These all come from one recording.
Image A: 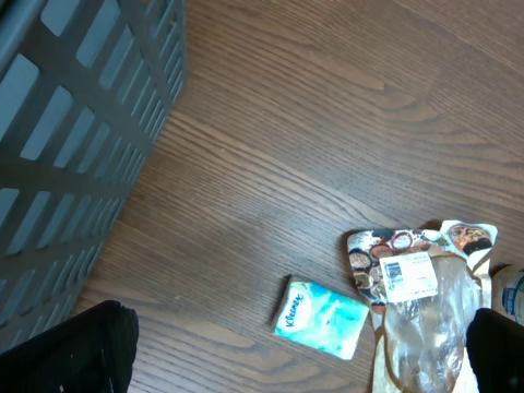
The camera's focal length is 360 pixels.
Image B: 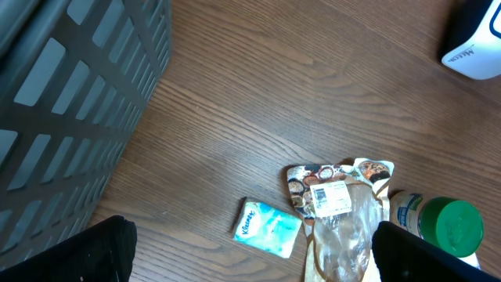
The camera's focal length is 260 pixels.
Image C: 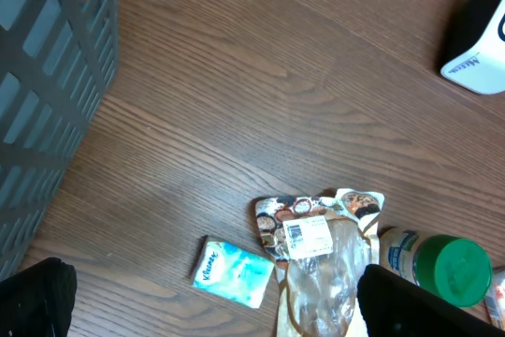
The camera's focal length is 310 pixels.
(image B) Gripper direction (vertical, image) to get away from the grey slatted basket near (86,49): down.
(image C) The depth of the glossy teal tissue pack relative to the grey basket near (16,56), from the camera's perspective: farther.
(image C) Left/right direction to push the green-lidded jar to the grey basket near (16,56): left.
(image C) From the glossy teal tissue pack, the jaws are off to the left as seen in the photo.
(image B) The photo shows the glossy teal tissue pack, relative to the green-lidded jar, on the left.
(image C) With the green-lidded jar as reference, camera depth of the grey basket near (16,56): closer.
